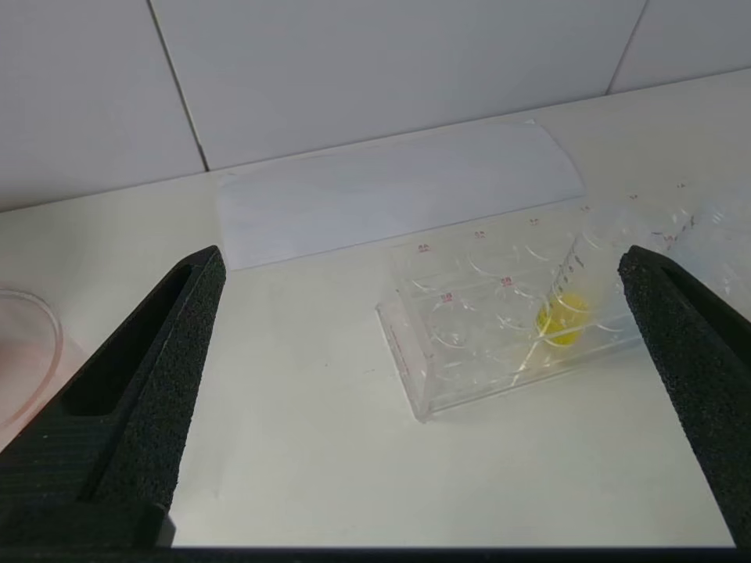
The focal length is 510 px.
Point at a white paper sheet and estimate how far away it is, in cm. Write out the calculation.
Pixel: (319, 204)
Endpoints: (220, 224), (562, 151)
Span in pixels = √((562 - 220)² + (224 - 151)²) = 350 px
Real span ≈ 30.4 cm
Depth = focal length × real span / span in pixels = 510 × 30.4 / 350 = 44.3 cm
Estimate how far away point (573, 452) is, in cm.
30.5
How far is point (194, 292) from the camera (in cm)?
10.2
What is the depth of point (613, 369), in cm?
33.7
